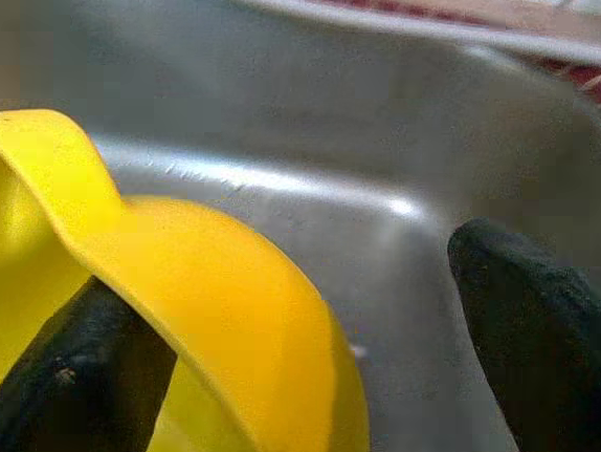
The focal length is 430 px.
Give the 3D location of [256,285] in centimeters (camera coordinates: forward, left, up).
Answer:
(8.1, 0.9, -1.1)

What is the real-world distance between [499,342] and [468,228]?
1.00 inches

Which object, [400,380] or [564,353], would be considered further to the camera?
[400,380]

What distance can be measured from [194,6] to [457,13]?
0.632 ft

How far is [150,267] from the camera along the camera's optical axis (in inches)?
2.69

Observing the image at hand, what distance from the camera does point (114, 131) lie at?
0.319 meters

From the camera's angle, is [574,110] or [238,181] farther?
[238,181]

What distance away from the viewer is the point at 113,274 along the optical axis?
0.064 meters

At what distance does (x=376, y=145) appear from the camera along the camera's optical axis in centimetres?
32.2

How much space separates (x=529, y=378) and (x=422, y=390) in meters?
0.214

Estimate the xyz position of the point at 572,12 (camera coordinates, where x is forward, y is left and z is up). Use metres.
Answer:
(0.334, -0.218, 0.172)

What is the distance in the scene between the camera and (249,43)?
10.60 inches

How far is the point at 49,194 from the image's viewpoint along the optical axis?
68 mm

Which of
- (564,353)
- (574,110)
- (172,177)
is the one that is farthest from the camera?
(172,177)

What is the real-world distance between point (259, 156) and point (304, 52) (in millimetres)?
93

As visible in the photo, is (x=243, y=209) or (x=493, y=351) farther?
(x=243, y=209)

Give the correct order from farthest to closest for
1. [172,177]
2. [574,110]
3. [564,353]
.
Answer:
1. [172,177]
2. [574,110]
3. [564,353]

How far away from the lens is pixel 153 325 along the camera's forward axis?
0.063 meters

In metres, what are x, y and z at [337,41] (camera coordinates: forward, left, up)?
(0.265, -0.024, 0.119)

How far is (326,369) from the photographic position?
0.267 ft

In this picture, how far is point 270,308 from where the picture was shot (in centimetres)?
7.9

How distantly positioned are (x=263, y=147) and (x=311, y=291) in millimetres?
246

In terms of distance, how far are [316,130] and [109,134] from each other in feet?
0.533
